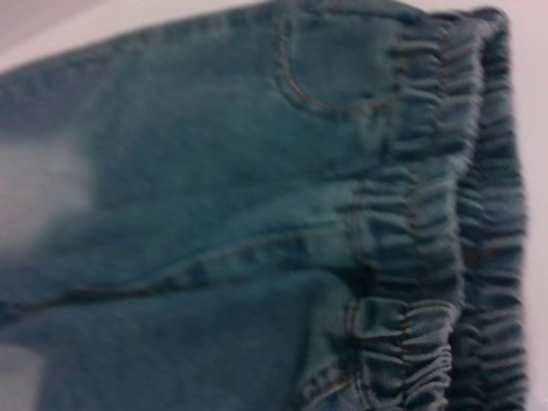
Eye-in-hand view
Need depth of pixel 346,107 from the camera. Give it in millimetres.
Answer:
288 mm.
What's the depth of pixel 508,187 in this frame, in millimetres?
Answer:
243 mm.
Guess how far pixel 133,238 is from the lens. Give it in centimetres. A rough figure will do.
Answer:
32 cm.
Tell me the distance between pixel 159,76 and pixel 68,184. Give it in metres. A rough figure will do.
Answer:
0.10 m.
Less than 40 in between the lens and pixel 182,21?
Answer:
Yes.
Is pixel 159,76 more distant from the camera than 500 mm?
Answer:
No.
